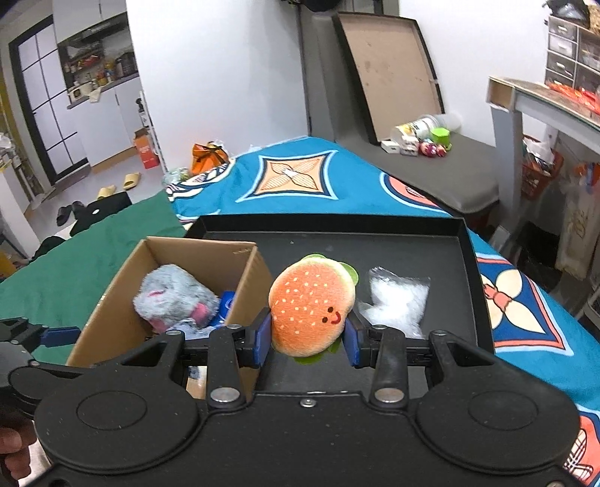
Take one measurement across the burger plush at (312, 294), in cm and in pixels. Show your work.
Actual size ≈ 5.1 cm
Edge pixels: (291, 355), (325, 257)
Size in pixels = √((325 − 291)² + (355 − 257)²) = 104 px
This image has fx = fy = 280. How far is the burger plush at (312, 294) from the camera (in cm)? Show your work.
Distance from the camera = focal length × actual size / size in pixels = 280 × 5.1 / 104 = 13.7 cm
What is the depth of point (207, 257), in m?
0.295
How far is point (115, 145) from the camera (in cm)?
209.0
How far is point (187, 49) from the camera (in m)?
1.095
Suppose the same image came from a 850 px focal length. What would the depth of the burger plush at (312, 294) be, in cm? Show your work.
Distance from the camera = focal length × actual size / size in pixels = 850 × 5.1 / 104 = 41.7 cm
